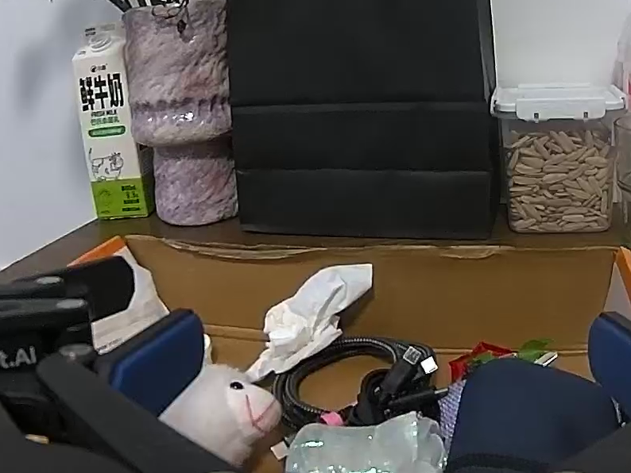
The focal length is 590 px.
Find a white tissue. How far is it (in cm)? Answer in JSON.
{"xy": [302, 324], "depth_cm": 33.2}
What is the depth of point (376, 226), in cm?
55.5
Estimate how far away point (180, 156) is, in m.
0.600
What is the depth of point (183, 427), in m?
0.217
